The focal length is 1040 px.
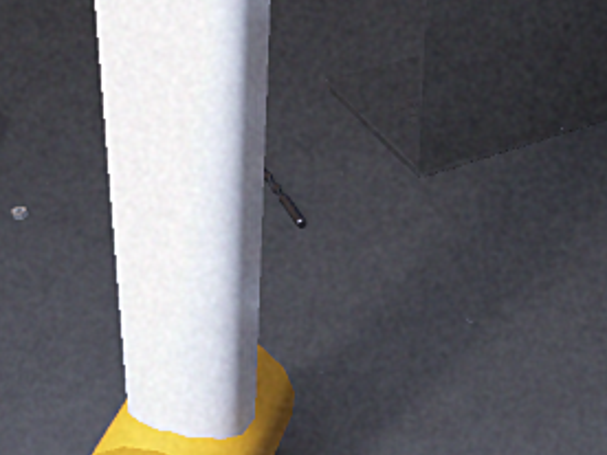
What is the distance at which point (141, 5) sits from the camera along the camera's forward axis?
1.382 ft

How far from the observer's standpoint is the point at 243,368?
0.556 metres

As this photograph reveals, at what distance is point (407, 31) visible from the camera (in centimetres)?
132.8

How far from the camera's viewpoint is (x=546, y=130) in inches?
42.05

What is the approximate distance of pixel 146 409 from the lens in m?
0.567

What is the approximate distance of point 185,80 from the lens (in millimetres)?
438

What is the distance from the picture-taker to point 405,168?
1.058 m

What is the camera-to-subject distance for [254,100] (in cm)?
46.2

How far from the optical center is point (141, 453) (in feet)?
1.842
